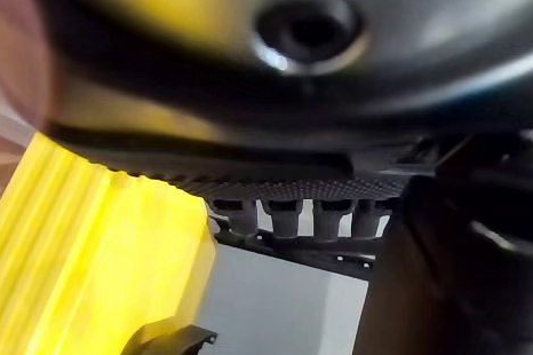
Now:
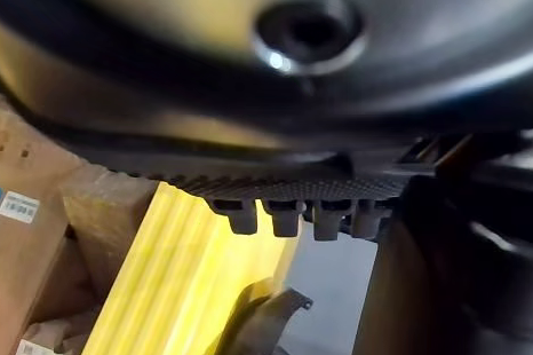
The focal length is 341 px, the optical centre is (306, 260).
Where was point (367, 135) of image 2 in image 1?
on the gripper
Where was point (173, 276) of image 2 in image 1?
out of view
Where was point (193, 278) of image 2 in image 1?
out of view
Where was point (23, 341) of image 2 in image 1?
out of view
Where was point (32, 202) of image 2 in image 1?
out of view
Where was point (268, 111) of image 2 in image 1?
on the gripper
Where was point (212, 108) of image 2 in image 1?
on the gripper
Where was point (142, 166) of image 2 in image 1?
on the gripper
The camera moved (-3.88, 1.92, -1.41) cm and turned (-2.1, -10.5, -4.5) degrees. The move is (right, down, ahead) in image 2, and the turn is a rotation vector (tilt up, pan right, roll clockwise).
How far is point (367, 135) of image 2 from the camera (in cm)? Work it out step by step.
In image 1: it moves with the camera, so can't triangulate
Depth ≈ 5.0 cm
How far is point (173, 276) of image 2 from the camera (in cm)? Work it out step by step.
In image 1: out of view, so can't triangulate
Depth ≈ 18.6 cm
